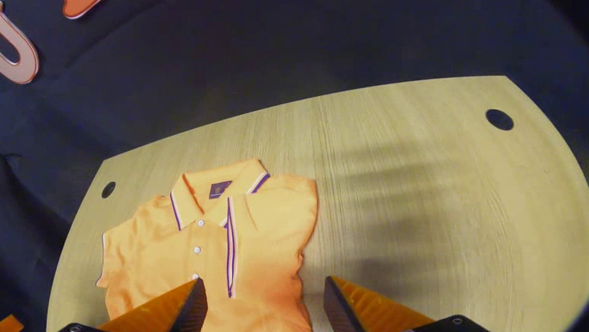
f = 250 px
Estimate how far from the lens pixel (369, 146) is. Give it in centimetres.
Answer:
34.8
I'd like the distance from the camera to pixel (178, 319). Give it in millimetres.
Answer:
81
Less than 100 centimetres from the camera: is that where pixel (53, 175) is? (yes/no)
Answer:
Yes.
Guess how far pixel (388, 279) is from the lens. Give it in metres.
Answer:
0.218
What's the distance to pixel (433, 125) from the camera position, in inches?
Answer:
13.3
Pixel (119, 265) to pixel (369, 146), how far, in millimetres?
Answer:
467
